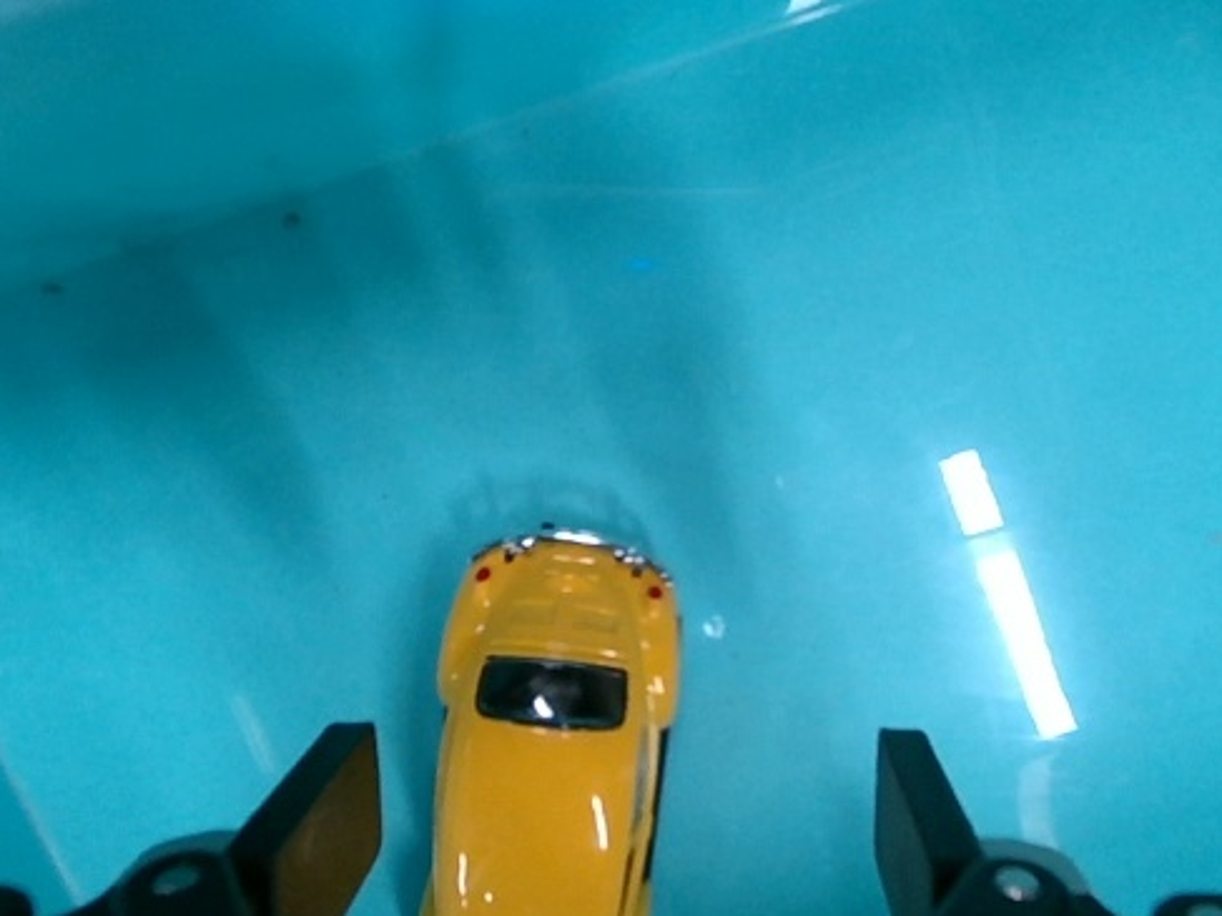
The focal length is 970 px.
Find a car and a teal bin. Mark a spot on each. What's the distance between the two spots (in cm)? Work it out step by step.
Car: at (560, 641), depth ≈ 17.4 cm
Teal bin: at (929, 217), depth ≈ 19.1 cm
Gap in the image plane ≈ 10.6 cm
Depth gap = 19.1 − 17.4 = 1.7 cm
Straight-line distance = √(gap in the image plane² + depth gap²) = √(10.6² + 1.7²) = 10.7 cm
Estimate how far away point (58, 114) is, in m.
0.127
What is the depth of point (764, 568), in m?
0.202
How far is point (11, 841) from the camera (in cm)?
19.3
